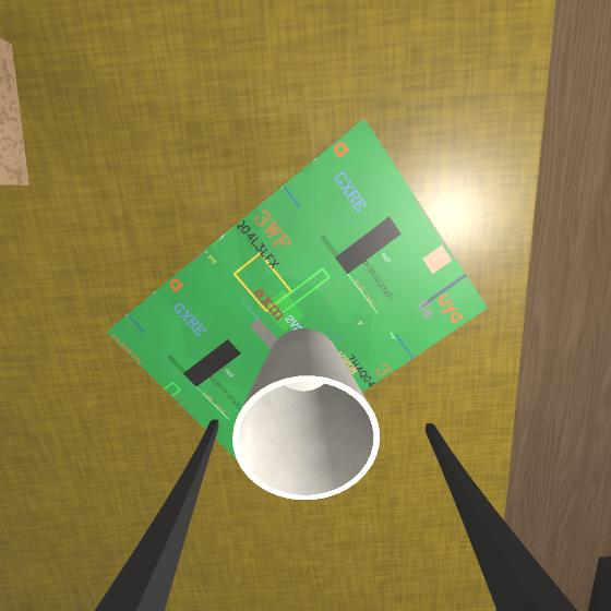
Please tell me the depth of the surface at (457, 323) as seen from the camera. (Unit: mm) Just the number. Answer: 252
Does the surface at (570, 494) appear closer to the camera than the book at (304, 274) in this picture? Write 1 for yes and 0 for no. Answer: 0
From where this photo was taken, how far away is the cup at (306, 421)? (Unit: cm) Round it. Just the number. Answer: 23
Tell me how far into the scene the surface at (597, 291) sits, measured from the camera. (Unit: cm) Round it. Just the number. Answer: 103
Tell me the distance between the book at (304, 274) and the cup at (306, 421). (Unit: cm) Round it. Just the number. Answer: 10
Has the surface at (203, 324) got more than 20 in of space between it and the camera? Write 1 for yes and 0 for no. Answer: 0
